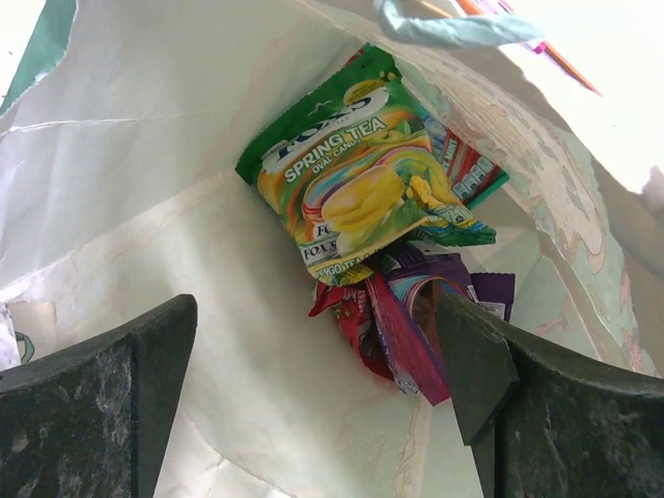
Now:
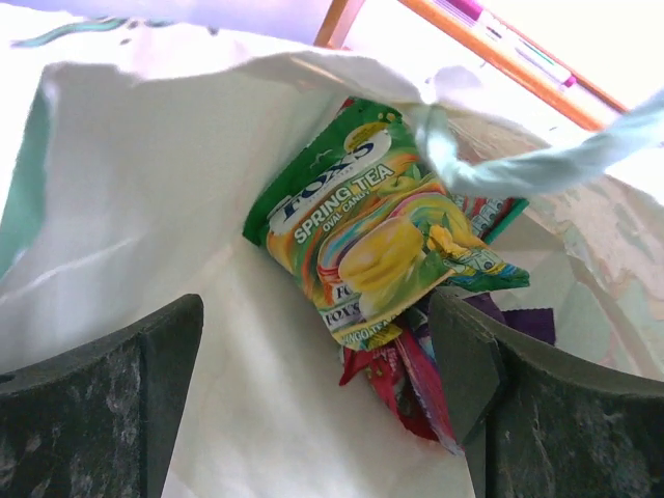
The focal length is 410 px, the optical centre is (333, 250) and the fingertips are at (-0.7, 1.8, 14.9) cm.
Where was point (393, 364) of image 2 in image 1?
[361, 306]
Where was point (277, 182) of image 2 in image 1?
[275, 124]
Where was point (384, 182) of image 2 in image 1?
[375, 134]
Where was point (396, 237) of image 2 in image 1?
[379, 184]
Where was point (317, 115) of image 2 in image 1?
[323, 66]
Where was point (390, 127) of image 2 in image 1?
[389, 85]
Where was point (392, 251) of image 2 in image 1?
[374, 197]
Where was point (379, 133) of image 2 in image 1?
[378, 89]
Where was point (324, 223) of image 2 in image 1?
[314, 165]
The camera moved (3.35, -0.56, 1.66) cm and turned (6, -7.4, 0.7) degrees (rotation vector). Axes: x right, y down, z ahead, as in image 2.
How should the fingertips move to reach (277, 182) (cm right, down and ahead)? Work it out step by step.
Match in image 1: (275, 124)
Lens distortion: small
With the camera's turn undone = (275, 124) rotated by (-6, 7.4, -0.7) degrees = (328, 171)
Parallax in x = 328 − 277 = 51 px
Pixels from centre = 328 − 333 = -5 px
Depth = (focal length × move right − pixels from centre × move ahead) / parallax = (410 × 3.35 − (-5) × 1.66) / 51 = (1373.5 − (-8.3)) / 51 = 1381.8 / 51 = 27.1 cm
Right of the camera = (x − centre x) × depth / focal length = (277 − 333) × 27.1 / 410 = -3.7 cm
Down from the camera = (y − centre y) × depth / focal length = (182 − 250) × 27.1 / 410 = -4.5 cm
Offset = (right, down, depth) − fingertips = (-3.7, -4.5, 27.1) − (-0.7, 1.8, 14.9) = (-3.0, -6.3, 12.2) cm
If I closed now, would that point be between the fingertips? no
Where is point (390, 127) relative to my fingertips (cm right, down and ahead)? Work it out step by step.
Match in image 1: (389, 85)
Lens distortion: small
With the camera's turn undone = (389, 85) rotated by (-6, 7.4, -0.7) degrees = (439, 129)
Parallax in x = 439 − 390 = 49 px
Pixels from centre = 439 − 333 = 106 px
Depth = (focal length × move right − pixels from centre × move ahead) / parallax = (410 × 3.35 − 106 × 1.66) / 49 = (1373.5 − 175.96) / 49 = 1197.54 / 49 = 24.4 cm
Right of the camera = (x − centre x) × depth / focal length = (390 − 333) × 24.4 / 410 = 3.4 cm
Down from the camera = (y − centre y) × depth / focal length = (127 − 250) × 24.4 / 410 = -7.3 cm
Offset = (right, down, depth) − fingertips = (3.4, -7.3, 24.4) − (-0.7, 1.8, 14.9) = (4.1, -9.1, 9.5) cm
If I closed now, would that point be between the fingertips? no
